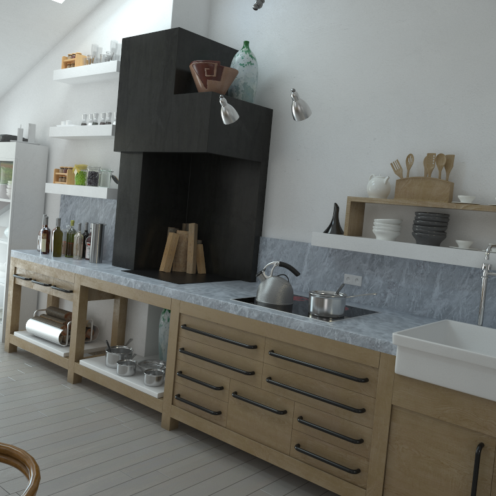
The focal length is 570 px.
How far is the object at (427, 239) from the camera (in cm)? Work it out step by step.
Opposite edges: (411, 234), (446, 235)
Physical span ≈ 21.8 cm
Apparent span = √((446 − 411)² + (235 − 234)²) = 35 px
Depth = focal length × physical span ÷ apparent span = 570 × 21.8 ÷ 35 = 355.0 cm
